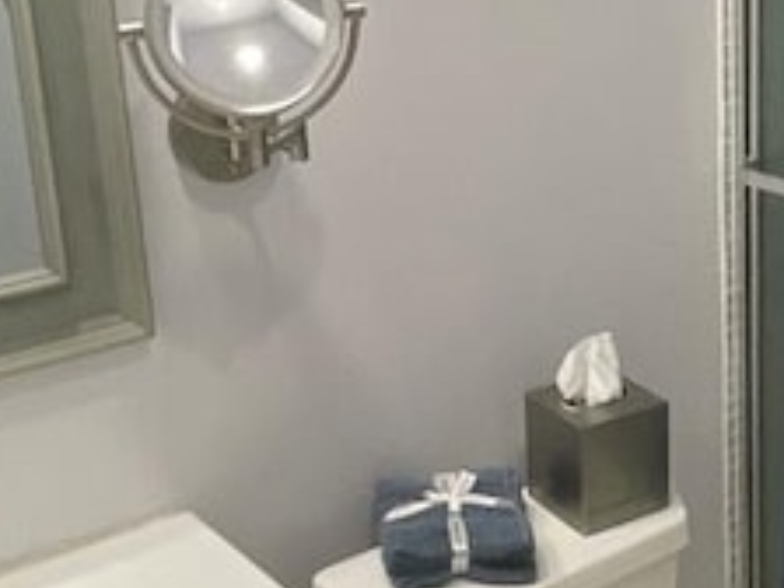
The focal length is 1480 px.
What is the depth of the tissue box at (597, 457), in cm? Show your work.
Endpoints: (629, 379), (628, 523)
Real size ≈ 16.6 cm
Size in the image = √((629 − 628)² + (523 − 379)²) = 144 px
Depth = focal length × real size / size in the image = 1480 × 16.6 / 144 = 170.6 cm
